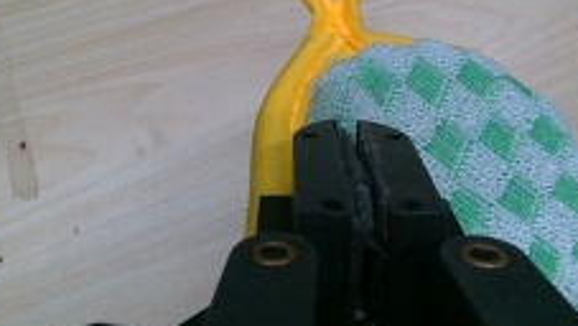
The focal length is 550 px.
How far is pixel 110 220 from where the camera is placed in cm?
20.5

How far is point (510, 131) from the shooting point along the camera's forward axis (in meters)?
0.155

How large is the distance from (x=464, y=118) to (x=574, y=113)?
0.309ft

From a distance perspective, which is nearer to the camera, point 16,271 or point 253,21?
point 16,271

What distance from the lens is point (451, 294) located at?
0.069m

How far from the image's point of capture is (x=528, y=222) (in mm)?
142

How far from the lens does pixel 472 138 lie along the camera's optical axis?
0.493ft

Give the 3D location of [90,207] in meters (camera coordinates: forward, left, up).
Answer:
(0.207, 0.073, -0.016)

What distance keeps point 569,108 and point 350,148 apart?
148 millimetres

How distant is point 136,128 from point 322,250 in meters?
0.155

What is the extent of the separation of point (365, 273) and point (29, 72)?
7.72 inches

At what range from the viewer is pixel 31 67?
232 millimetres

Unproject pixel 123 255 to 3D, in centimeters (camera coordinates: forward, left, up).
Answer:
(19.9, 5.9, -3.3)

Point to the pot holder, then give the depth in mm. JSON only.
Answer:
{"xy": [510, 171], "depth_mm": 149}

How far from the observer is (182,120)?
22.1 centimetres

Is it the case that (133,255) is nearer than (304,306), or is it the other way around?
(304,306)

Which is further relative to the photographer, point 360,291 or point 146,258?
point 146,258

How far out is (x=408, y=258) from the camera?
0.081 m
